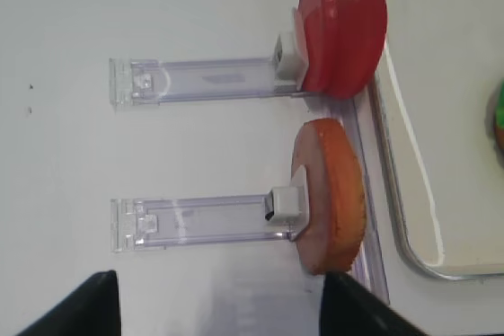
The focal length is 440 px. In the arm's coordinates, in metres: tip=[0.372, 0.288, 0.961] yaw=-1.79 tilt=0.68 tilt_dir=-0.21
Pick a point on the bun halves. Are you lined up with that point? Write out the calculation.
Bun halves: at (332, 194)
Spot straight below the gripper: (219, 311)
Error right in the image ≈ 0.058 m
Error up in the image ≈ 0.054 m
Image right, in the arm's axes = (cos(yaw), sin(yaw)) = (cos(-1.79), sin(-1.79)) = (-0.217, -0.976)
Image up, in the arm's axes = (-sin(yaw), cos(yaw)) = (0.976, -0.217)
Move = error right * image right + error up * image up = 0.058 * (-0.217, -0.976) + 0.054 * (0.976, -0.217) = (0.040, -0.068) m
Goal = tip + move = (0.372, 0.288) + (0.040, -0.068) = (0.412, 0.220) m
Length of the move = sqrt(0.040^2 + (-0.068)^2) = 0.079 m
Lined up (within 0.02 m)? 0.079 >= 0.02, so no
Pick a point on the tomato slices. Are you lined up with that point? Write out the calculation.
Tomato slices: at (341, 41)
Spot straight below the gripper: (219, 311)
Error right in the image ≈ 0.078 m
Error up in the image ≈ 0.164 m
Image right, in the arm's axes = (cos(yaw), sin(yaw)) = (cos(-1.79), sin(-1.79)) = (-0.217, -0.976)
Image up, in the arm's axes = (-sin(yaw), cos(yaw)) = (0.976, -0.217)
Move = error right * image right + error up * image up = 0.078 * (-0.217, -0.976) + 0.164 * (0.976, -0.217) = (0.143, -0.112) m
Goal = tip + move = (0.372, 0.288) + (0.143, -0.112) = (0.515, 0.176) m
Length of the move = sqrt(0.143^2 + (-0.112)^2) = 0.182 m
Lined up (within 0.02 m)? 0.182 >= 0.02, so no
